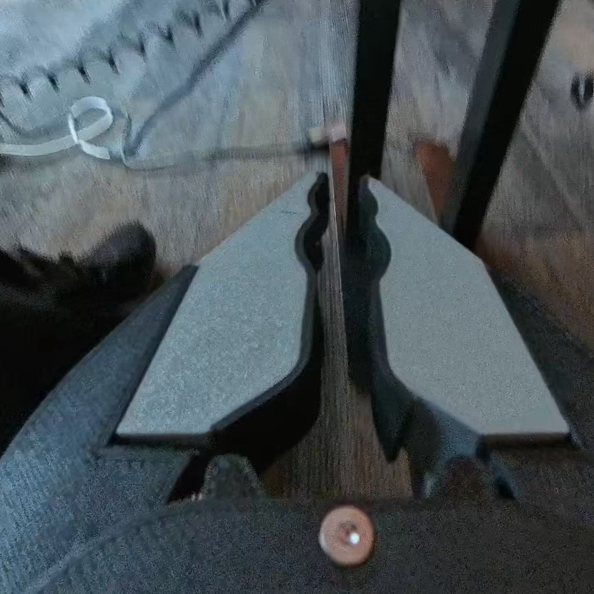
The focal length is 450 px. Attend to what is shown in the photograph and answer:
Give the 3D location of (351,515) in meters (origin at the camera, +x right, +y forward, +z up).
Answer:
(0.007, 0.057, -0.024)

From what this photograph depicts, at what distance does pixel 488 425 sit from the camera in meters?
0.07

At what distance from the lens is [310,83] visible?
1.17m

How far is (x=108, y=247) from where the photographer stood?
75.1cm

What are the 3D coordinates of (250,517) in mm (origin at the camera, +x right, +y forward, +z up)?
(-5, 57, -24)

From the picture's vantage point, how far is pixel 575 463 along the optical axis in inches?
2.42

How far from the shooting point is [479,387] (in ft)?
0.23

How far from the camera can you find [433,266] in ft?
0.31

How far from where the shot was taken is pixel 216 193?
3.041ft

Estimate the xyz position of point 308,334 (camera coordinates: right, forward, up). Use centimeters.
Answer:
(0.3, 8.2, -0.6)

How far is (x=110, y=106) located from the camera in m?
1.14

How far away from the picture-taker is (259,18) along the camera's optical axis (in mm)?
1428
